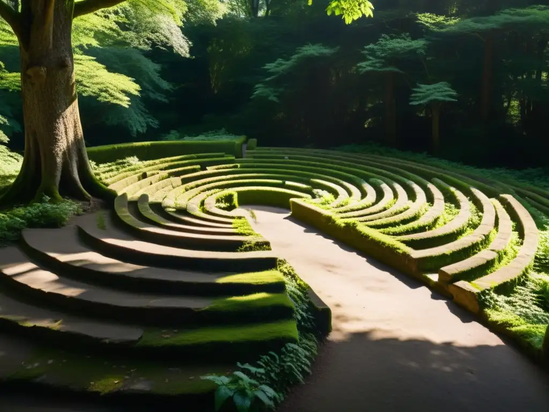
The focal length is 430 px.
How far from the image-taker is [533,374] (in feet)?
18.7

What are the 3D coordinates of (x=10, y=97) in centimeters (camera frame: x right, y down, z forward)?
(-1228, -503, 2016)

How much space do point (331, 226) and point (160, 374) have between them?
777cm

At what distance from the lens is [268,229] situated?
12305mm

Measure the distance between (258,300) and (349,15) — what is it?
7.19 metres

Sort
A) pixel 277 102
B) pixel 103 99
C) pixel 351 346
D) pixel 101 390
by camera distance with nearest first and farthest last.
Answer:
pixel 101 390, pixel 351 346, pixel 103 99, pixel 277 102

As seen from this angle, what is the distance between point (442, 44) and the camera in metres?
23.3

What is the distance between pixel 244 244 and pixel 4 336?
390cm

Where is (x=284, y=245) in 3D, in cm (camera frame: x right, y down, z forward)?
(26, 97, 1067)

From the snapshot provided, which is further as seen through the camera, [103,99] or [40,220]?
[103,99]

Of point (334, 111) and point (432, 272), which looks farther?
point (334, 111)

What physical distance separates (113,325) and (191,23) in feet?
91.3

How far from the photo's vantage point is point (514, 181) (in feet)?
58.7

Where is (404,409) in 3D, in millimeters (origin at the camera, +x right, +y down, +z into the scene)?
(1436, 2241, 4777)

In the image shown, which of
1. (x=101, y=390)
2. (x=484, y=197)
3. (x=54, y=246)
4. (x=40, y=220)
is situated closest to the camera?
(x=101, y=390)

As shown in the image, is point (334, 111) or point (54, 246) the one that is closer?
point (54, 246)

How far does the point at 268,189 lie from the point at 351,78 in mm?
13803

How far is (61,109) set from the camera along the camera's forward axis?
10.9 m

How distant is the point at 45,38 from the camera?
10141 mm

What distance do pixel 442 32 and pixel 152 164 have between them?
15915 mm

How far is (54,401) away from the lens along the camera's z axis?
4.52 meters

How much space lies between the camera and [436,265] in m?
9.02

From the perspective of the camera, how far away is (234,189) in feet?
51.1
